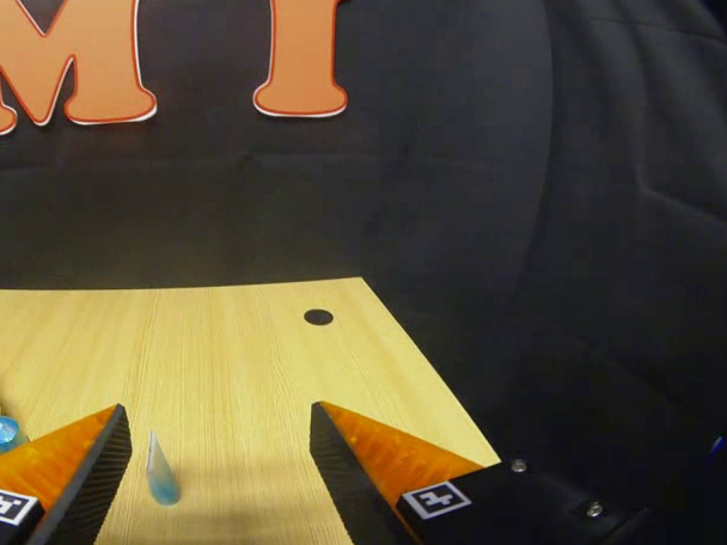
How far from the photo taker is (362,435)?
128 mm

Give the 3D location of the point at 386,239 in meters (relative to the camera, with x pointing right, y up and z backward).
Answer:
(0.048, 0.071, -0.758)

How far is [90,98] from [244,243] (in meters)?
0.380

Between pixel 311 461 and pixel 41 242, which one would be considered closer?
pixel 311 461

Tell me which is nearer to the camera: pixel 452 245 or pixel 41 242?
pixel 41 242

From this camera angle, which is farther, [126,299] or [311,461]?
[126,299]

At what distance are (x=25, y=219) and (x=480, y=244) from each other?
87.6 cm

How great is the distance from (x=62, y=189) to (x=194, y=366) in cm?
38.7

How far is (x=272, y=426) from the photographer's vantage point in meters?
0.428

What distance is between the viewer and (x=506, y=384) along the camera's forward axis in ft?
2.589

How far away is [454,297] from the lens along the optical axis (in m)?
0.856

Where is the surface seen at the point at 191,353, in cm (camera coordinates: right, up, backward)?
(-24.3, -14.1, -51.4)

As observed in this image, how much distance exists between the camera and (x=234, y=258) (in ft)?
2.153

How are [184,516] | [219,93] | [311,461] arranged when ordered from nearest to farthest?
[184,516]
[311,461]
[219,93]

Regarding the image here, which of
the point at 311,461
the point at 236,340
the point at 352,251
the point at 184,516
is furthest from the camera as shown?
the point at 352,251

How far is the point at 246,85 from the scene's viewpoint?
48.8 cm

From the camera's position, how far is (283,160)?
0.583 meters

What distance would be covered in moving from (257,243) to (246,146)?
199mm

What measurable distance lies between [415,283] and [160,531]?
0.701 meters

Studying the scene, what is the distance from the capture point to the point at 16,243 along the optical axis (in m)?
0.464

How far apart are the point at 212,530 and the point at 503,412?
2.267 feet

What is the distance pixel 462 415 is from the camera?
0.483m

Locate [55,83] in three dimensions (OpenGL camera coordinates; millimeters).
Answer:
(-413, 318, -353)
